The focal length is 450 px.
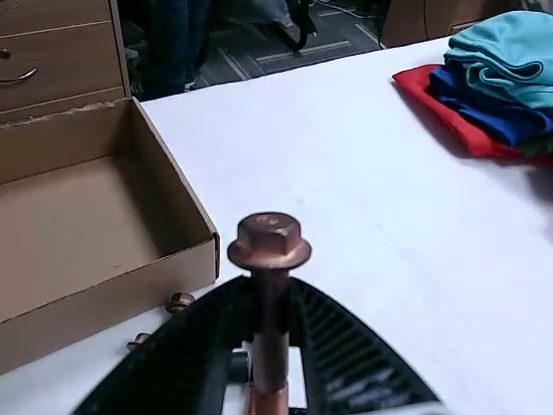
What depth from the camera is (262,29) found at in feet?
7.186

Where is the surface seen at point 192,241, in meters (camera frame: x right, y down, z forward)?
(-0.058, 0.023, 0.309)

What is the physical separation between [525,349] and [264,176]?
0.234 meters

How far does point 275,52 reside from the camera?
6.758 ft

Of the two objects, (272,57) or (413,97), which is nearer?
(413,97)

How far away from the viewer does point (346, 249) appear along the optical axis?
342 millimetres

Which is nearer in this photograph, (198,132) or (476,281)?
(476,281)

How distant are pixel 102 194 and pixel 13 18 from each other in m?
0.976

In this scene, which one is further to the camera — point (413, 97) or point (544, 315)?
point (413, 97)

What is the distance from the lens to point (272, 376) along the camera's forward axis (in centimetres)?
13.5

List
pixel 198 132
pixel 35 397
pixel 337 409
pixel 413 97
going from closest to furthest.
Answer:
pixel 337 409 → pixel 35 397 → pixel 198 132 → pixel 413 97

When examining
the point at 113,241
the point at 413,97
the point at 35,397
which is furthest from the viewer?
the point at 413,97

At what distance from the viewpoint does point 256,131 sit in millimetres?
426

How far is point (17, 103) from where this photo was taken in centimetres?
120.5

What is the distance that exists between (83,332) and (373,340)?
21.9cm

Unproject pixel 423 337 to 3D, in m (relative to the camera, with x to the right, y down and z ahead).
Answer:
(0.098, 0.087, 0.298)

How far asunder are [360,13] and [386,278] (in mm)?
2413

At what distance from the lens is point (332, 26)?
7.556ft

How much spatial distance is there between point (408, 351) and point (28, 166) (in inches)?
12.07

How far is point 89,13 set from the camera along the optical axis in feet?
3.815

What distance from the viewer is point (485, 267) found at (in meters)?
0.344

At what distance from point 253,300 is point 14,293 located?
9.11 inches

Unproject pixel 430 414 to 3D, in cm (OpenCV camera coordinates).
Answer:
(2.7, 3.6, 7.7)
